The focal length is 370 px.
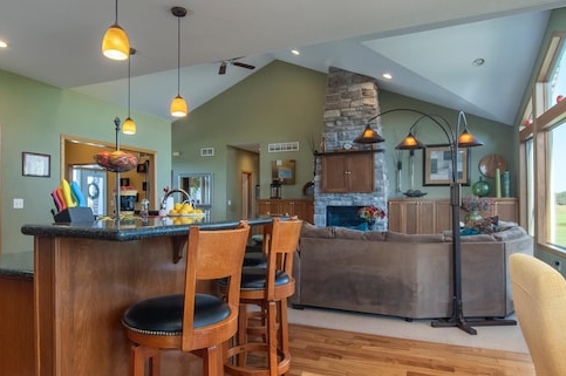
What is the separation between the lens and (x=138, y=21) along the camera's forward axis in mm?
3019

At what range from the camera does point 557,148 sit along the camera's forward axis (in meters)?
5.23

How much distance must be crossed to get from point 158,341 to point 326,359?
5.65ft

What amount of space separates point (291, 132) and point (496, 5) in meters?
6.09

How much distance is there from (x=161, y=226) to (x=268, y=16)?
234cm

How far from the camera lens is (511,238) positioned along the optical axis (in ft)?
12.1

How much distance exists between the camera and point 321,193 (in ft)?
25.9

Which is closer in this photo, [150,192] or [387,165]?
[150,192]

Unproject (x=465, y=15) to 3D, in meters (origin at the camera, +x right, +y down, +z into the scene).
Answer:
(1.47, -1.40, 3.18)

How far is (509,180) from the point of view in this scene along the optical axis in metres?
7.27

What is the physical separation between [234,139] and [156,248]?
7959 millimetres

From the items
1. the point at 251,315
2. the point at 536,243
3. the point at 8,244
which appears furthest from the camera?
the point at 536,243

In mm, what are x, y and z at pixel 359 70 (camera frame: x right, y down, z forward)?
(1433, -2243, 7303)

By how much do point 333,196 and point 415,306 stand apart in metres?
4.43

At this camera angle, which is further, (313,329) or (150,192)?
(150,192)

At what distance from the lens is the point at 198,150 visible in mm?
9760

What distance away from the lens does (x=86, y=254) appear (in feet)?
4.26

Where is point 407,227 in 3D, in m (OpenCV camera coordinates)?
(2.39, 0.78, 7.46)

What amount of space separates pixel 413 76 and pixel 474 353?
15.8 feet

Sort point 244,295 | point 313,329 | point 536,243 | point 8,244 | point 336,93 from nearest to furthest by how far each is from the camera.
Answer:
point 244,295 → point 313,329 → point 8,244 → point 536,243 → point 336,93

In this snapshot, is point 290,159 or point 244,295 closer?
point 244,295

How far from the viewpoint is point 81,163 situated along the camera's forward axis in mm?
8101

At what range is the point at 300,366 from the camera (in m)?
2.50
